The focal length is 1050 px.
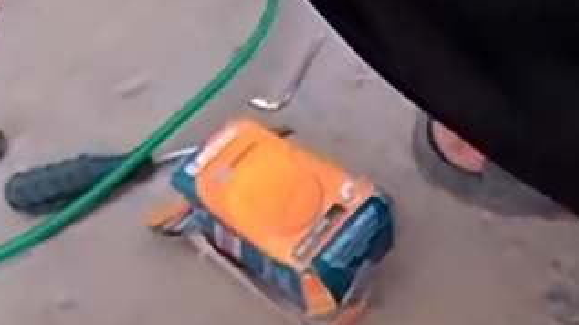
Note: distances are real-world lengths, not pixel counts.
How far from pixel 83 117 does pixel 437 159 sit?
0.809 ft

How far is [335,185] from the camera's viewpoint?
627 millimetres

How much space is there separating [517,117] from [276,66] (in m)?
0.376

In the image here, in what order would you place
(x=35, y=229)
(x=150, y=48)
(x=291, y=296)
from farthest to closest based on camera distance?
(x=150, y=48) > (x=35, y=229) > (x=291, y=296)

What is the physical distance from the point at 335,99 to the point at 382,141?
0.162ft

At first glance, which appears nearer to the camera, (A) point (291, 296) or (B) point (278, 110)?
(A) point (291, 296)

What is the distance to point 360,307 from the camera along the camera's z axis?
641mm

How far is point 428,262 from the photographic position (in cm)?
65.9

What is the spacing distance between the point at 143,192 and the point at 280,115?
0.363 feet

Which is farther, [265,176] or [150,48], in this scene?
[150,48]

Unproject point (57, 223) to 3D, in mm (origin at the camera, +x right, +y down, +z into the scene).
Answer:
(-153, 40, 700)

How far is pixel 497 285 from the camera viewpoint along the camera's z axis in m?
0.653

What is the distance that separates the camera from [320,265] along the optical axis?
1.979 feet

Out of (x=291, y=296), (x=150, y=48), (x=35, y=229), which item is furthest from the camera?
(x=150, y=48)

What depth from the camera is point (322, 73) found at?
2.477 feet

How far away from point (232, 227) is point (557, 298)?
206 millimetres

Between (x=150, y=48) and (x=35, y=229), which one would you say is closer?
(x=35, y=229)

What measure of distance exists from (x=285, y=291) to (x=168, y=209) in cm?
10.0

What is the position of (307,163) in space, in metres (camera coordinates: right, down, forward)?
(0.011, 0.001, 0.641)

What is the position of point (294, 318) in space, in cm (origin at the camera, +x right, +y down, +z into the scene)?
(0.3, 9.5, 64.1)

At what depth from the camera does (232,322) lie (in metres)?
0.646

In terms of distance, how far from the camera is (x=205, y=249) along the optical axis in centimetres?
65.9

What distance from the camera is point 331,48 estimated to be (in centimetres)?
76.2
